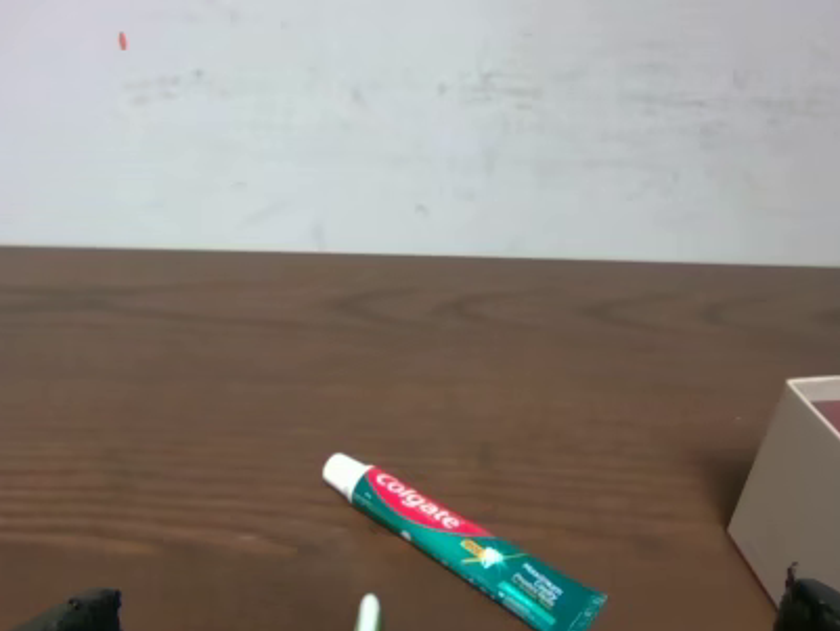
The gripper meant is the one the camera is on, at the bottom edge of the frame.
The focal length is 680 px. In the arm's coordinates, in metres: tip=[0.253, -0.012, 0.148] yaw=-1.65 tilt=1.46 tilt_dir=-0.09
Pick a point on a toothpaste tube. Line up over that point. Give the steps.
Toothpaste tube: pixel (522, 583)
Going straight down, the gripper lands: below the picture
Error right in the picture ≈ 0.048 m
Error up in the picture ≈ 0.135 m
Picture right, in the arm's axes = (cos(yaw), sin(yaw)) = (cos(-1.65), sin(-1.65)) = (-0.079, -0.997)
Picture up, in the arm's axes = (-sin(yaw), cos(yaw)) = (0.997, -0.079)
Move = error right × picture right + error up × picture up = 0.048 × (-0.079, -0.997) + 0.135 × (0.997, -0.079) = (0.131, -0.059) m
New position = tip + move = (0.253, -0.012) + (0.131, -0.059) = (0.384, -0.071) m
Length of the move = √(0.131² + (-0.059)²) = 0.144 m
Lined up to begin with (within 0.02 m)? 0.144 ≥ 0.02, so no
